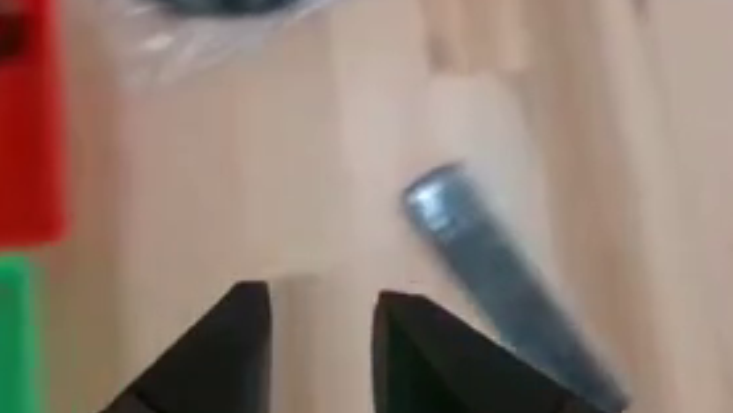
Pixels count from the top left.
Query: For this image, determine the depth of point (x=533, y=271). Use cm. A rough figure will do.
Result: Around 38 cm
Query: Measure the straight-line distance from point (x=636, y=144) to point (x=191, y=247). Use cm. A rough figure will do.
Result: Around 20 cm
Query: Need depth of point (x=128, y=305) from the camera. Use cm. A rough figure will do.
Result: Around 34 cm
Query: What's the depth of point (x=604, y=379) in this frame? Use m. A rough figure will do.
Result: Around 0.38 m
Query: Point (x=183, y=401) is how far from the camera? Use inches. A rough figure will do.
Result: Around 3 in
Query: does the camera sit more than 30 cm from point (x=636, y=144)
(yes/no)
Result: Yes
